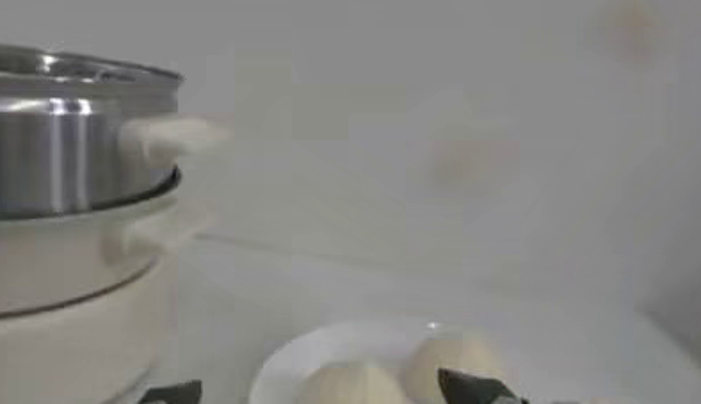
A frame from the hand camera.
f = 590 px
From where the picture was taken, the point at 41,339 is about 29.1 cm away.
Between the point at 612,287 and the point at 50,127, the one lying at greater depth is the point at 612,287.
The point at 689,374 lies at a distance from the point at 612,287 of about 13.3 cm.
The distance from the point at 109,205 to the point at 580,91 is 56.0 cm.
